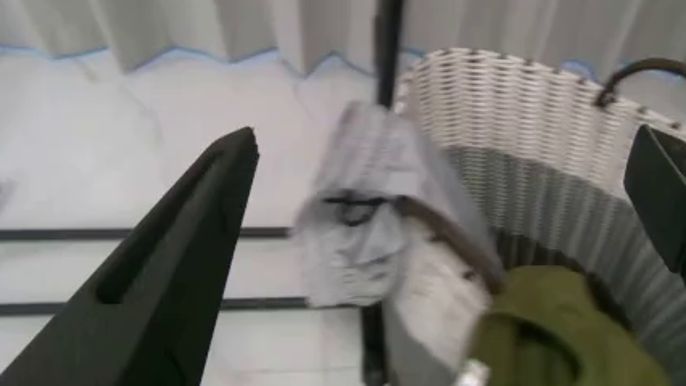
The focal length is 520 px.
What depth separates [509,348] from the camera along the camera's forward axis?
1.139ft

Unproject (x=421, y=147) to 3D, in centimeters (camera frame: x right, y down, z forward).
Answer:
(6.2, -3.6, 40.2)

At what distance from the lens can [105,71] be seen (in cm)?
126.7

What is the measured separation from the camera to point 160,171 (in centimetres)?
107.8

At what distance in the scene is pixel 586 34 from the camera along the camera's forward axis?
122.7 cm

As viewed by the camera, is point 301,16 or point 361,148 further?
point 301,16

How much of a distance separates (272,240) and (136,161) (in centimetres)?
34.5

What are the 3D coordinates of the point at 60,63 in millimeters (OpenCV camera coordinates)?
(-663, -309, 1284)

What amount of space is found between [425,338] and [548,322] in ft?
0.626

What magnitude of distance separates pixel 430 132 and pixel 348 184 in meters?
0.318

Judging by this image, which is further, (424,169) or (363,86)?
(363,86)

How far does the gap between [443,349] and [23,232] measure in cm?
81.0

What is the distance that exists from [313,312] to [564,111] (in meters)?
0.517

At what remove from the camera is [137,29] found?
4.068 ft

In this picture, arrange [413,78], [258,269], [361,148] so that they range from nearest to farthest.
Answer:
[361,148]
[413,78]
[258,269]

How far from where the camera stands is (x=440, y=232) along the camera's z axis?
1.321 feet

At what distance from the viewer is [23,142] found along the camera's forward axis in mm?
1120

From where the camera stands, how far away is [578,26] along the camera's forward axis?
47.40 inches

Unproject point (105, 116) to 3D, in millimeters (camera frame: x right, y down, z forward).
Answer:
(-508, -168, 1173)

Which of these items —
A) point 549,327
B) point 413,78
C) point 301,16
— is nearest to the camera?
point 549,327

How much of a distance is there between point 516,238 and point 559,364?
1.554ft

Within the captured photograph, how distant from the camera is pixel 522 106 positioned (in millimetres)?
637

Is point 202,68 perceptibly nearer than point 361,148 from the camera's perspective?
No
